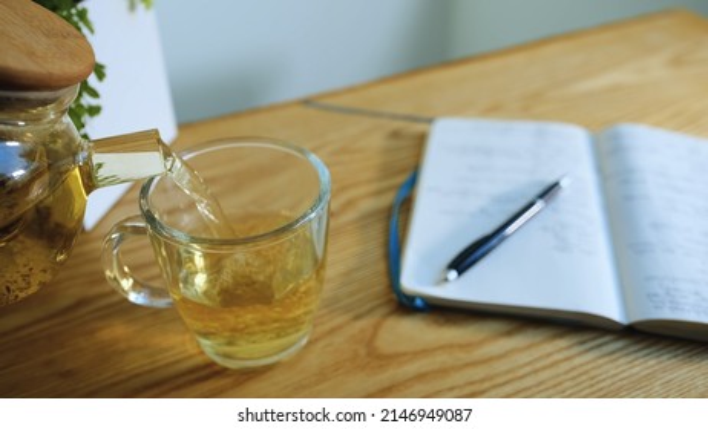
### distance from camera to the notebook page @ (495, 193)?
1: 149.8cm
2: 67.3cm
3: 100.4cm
2

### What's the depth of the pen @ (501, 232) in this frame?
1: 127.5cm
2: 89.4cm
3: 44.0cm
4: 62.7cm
4

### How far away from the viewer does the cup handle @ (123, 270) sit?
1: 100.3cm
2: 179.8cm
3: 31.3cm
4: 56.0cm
4

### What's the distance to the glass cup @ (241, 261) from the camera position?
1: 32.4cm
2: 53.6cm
2

